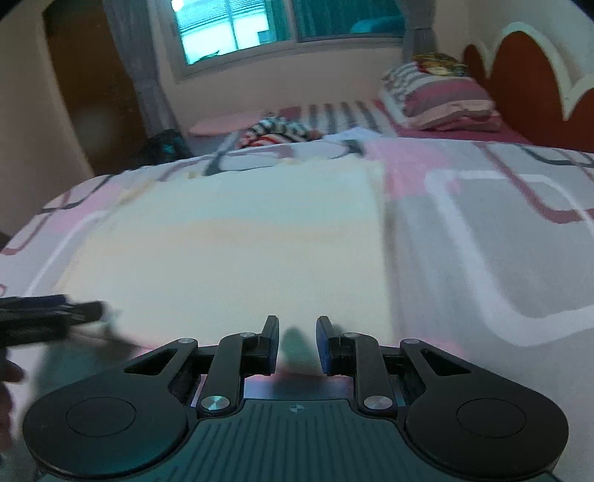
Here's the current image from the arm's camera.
As for the point at [425, 293] and the point at [176, 79], the farther away is the point at [176, 79].
Taking the point at [377, 420] as the reference, the point at [371, 42] is farther away by 1.316 metres.
Between the point at [469, 341] and the point at [157, 186], the greater distance from the camera belongs to the point at [157, 186].
